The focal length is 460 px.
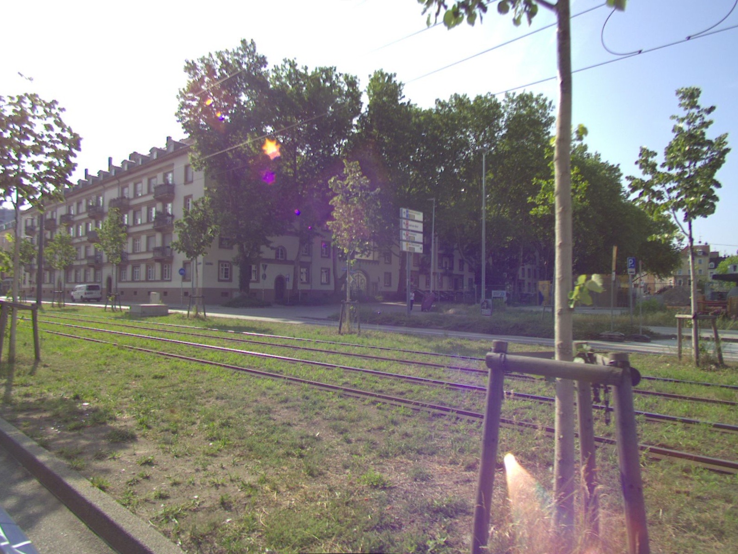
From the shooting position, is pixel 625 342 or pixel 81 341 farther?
pixel 625 342

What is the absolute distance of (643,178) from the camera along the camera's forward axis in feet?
34.6

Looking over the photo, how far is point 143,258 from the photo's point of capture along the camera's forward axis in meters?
50.6

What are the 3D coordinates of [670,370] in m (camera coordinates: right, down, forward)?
(5.50, 1.67, 8.67)

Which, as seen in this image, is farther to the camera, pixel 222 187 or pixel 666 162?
pixel 222 187

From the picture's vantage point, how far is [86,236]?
61.4m

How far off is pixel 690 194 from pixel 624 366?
4.27m

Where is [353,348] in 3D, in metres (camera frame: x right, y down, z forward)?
(-0.43, 1.80, 11.92)

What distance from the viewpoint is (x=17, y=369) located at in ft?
24.6

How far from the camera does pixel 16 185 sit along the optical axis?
832 cm

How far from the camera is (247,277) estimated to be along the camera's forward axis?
39.6m

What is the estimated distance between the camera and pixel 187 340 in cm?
1331

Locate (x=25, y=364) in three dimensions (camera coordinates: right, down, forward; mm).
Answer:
(-6282, 1550, 8141)

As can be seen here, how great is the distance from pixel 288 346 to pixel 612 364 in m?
7.59

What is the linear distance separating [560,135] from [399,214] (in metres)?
21.5

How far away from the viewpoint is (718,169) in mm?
10305

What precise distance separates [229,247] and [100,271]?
29914 millimetres

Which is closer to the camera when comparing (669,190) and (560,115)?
(560,115)

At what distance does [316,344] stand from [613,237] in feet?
230

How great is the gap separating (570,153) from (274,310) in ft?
113

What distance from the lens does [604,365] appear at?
9444 millimetres

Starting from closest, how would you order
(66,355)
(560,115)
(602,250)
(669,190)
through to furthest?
(560,115) < (66,355) < (669,190) < (602,250)

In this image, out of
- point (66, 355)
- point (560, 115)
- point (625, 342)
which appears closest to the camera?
point (560, 115)
